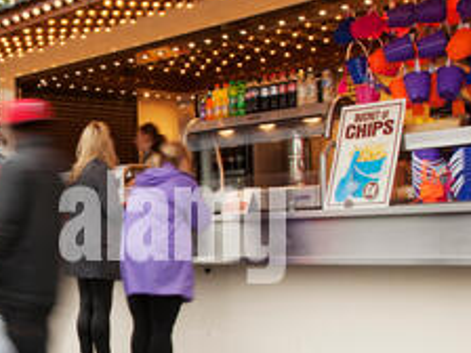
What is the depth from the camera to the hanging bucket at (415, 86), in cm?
640.6
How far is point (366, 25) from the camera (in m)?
6.801
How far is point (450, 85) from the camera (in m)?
6.168
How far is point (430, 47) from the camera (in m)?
6.340
